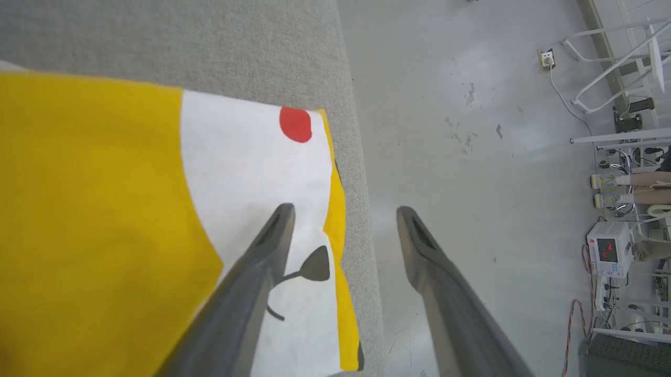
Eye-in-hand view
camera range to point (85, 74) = 10.8 cm
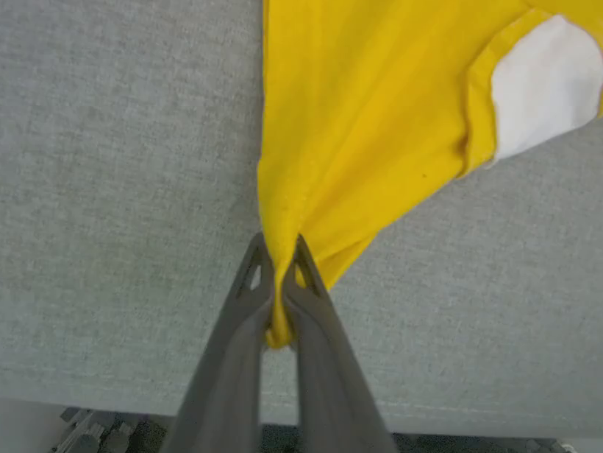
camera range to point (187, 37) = 11.4 cm
